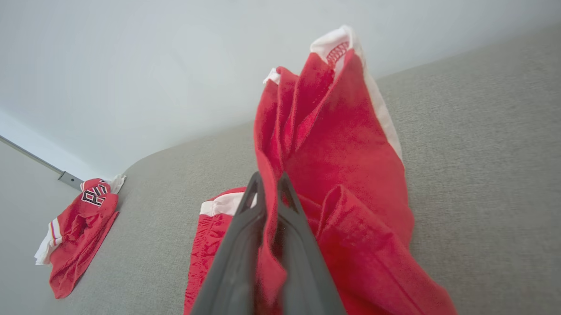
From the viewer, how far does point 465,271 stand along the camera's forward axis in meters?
0.149

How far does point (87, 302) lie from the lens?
1.208 ft

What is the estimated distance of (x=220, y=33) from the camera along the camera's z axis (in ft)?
1.571

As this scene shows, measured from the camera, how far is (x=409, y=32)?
1.342 feet

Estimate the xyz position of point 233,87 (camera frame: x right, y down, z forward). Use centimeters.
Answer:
(-11.0, -16.7, 56.5)

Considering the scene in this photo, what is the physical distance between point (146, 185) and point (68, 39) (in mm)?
402

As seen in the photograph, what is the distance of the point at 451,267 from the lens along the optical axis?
0.155 m

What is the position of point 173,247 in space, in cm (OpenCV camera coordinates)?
(-15.6, 13.3, 33.0)

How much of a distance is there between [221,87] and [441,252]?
53.9 centimetres

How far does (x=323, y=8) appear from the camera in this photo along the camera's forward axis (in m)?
0.412

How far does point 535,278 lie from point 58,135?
126.5cm

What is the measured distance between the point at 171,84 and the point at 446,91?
578 millimetres

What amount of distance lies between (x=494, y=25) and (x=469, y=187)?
360mm

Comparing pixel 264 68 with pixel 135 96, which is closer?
pixel 264 68

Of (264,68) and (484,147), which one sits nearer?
(484,147)

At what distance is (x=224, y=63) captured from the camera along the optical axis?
20.67 inches

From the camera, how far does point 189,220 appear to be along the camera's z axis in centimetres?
35.4

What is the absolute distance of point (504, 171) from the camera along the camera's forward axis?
177 millimetres

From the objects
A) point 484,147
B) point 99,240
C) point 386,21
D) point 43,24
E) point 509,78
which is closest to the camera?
point 484,147

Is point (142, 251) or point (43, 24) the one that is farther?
point (43, 24)

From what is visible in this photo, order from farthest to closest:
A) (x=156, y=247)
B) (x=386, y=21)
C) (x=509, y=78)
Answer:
(x=386, y=21) → (x=156, y=247) → (x=509, y=78)

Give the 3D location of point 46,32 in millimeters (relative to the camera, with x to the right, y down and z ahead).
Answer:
(-566, -304, 546)

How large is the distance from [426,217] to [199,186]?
0.341 m
